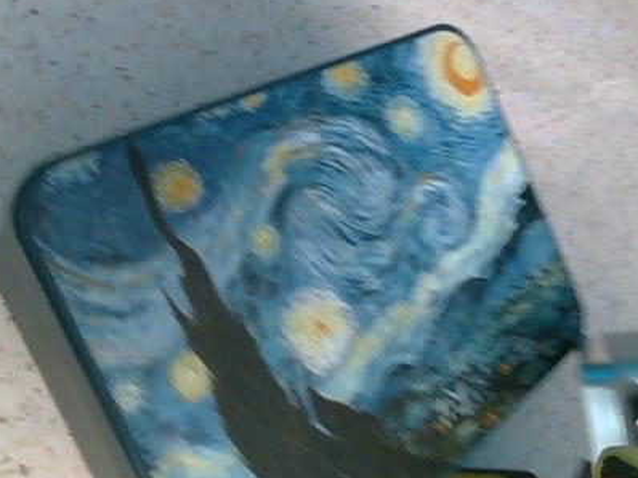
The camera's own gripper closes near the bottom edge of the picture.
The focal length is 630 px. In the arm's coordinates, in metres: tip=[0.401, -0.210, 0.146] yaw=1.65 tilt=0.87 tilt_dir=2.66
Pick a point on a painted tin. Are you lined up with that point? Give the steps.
Painted tin: pixel (300, 297)
Where the gripper would land if lowered straight down: (140, 447)
Gap right in the picture ≈ 0.043 m
Gap up in the picture ≈ 0.038 m
Picture right, in the arm's axes = (cos(yaw), sin(yaw)) = (cos(1.65), sin(1.65)) = (-0.079, 0.997)
Picture up, in the arm's axes = (-sin(yaw), cos(yaw)) = (-0.997, -0.079)
Move = gap right · picture right + gap up · picture up = 0.043 · (-0.079, 0.997) + 0.038 · (-0.997, -0.079) = (-0.041, 0.040) m
Goal = tip + move = (0.401, -0.210) + (-0.041, 0.040) = (0.360, -0.170) m
Length of the move = √((-0.041)² + 0.040²) = 0.057 m
Lined up (within 0.02 m)? 0.057 ≥ 0.02, so no
